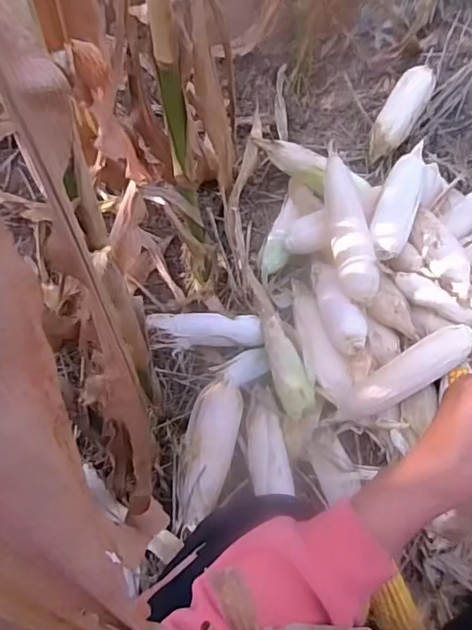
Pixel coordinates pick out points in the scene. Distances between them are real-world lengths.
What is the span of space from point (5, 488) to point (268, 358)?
28.55 inches

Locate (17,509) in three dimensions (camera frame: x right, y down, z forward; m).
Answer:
(-0.044, 0.040, 0.103)

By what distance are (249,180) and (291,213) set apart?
0.523 ft

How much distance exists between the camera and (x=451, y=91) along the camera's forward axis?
1105 millimetres

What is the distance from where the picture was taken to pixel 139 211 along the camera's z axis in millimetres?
636

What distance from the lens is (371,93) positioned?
44.87 inches

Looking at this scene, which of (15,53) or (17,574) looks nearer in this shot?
(17,574)

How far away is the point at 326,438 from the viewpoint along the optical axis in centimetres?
75.1

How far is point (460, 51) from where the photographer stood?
1.188 meters

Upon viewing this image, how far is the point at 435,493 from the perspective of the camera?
319 millimetres

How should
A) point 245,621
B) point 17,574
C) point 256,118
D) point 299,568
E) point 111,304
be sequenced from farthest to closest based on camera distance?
point 256,118
point 111,304
point 299,568
point 245,621
point 17,574

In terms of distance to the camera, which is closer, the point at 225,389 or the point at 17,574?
the point at 17,574

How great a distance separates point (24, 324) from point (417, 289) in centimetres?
78.1

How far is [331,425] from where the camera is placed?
75.8cm

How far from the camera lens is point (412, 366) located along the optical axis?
731 mm

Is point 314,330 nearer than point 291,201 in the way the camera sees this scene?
Yes

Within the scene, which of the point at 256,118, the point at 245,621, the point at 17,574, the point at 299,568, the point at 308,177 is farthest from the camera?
the point at 256,118

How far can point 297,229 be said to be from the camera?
35.02 inches

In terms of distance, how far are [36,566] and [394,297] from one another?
76.4 centimetres

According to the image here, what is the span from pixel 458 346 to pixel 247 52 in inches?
31.70

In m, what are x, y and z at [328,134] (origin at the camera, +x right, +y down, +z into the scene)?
(0.191, -0.359, 1.089)

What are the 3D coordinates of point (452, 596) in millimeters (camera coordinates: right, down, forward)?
(296, 385, 651)
